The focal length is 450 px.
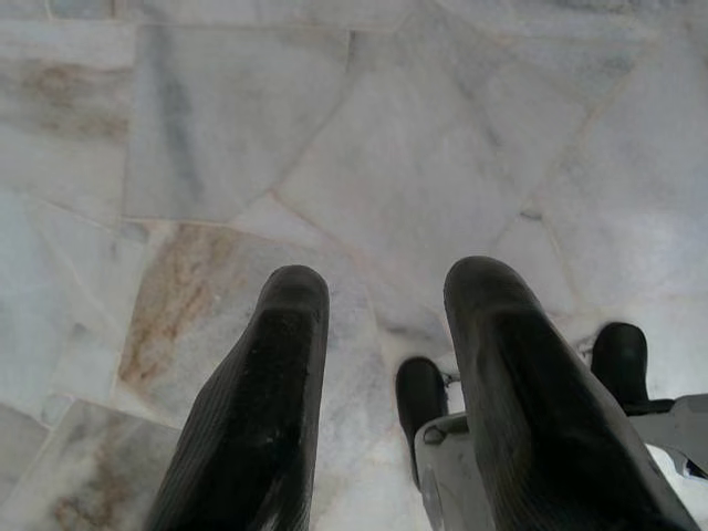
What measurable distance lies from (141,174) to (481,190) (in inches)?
20.26

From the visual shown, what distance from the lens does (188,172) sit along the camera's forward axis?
682 mm

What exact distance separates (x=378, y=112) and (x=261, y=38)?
21.7 centimetres

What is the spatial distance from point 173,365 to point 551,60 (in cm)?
71.9

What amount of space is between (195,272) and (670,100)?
73.9 centimetres

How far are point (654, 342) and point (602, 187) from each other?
23.0cm

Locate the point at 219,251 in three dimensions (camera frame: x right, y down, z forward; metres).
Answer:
(-0.210, -0.025, 0.673)

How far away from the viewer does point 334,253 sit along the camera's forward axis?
2.168 feet

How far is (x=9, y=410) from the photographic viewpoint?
0.683m

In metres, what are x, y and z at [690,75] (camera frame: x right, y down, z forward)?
(0.476, -0.279, 0.647)

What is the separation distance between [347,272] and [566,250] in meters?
0.315

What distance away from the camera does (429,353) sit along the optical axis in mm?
646

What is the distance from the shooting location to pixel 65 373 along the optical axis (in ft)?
2.233

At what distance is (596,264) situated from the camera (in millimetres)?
639

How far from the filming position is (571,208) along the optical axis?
645 mm

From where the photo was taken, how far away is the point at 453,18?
67.0 cm

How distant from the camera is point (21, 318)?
687 millimetres

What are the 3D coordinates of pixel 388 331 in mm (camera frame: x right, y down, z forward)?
(41, 90, 650)
